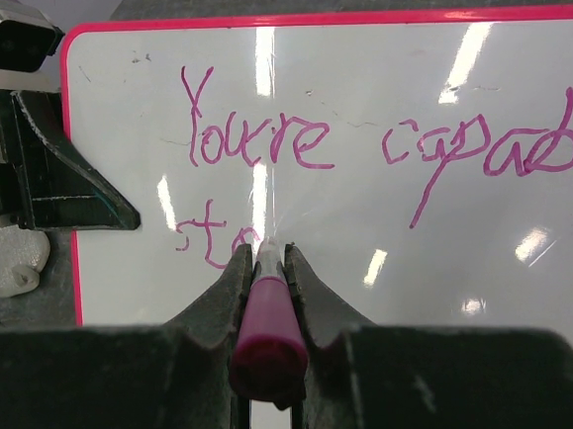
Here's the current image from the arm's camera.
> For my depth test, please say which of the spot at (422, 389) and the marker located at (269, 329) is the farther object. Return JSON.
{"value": "marker located at (269, 329)"}
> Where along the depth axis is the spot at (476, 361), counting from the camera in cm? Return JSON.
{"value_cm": 3.4}
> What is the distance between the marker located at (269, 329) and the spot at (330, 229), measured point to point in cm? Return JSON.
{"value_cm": 15.0}
